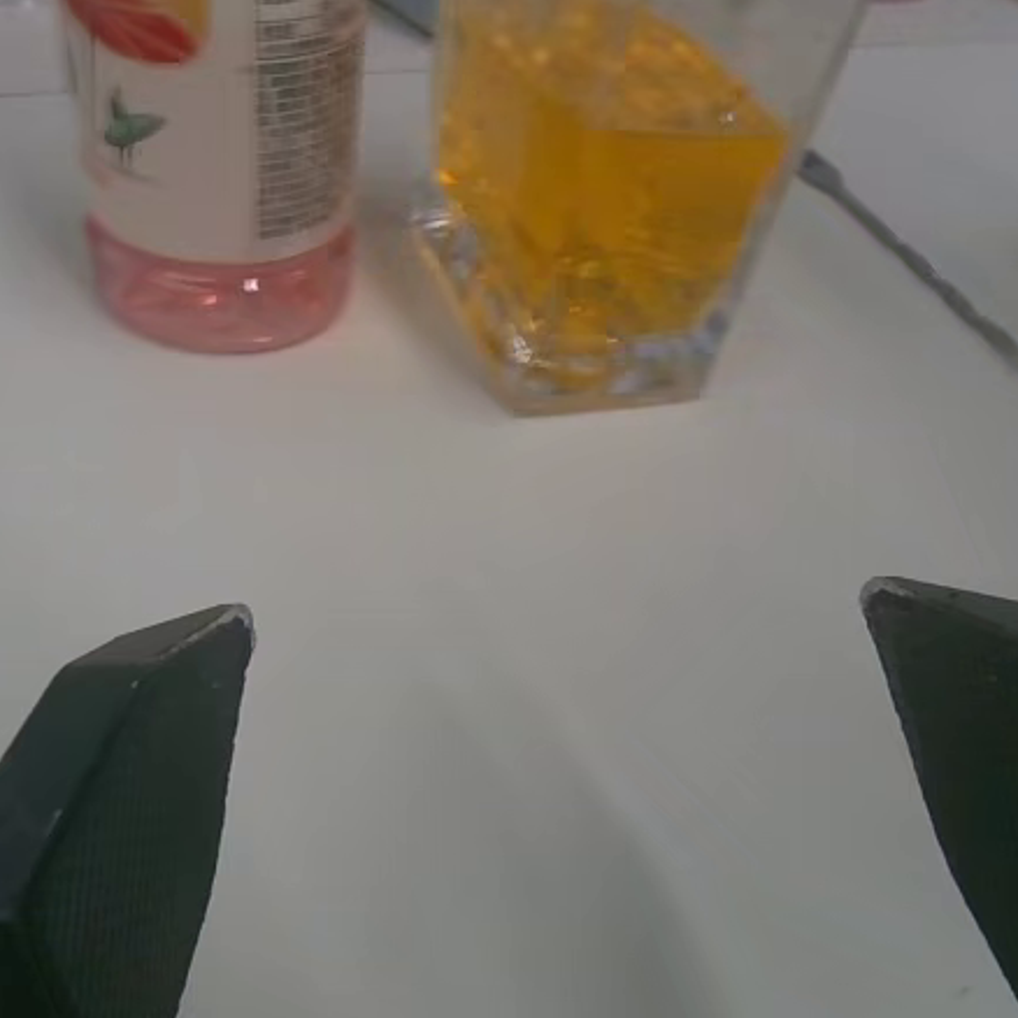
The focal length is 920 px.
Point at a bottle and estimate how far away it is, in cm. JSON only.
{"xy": [214, 87], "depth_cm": 17.9}
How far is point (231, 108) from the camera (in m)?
0.182
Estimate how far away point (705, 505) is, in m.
0.210
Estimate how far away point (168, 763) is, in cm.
7.6
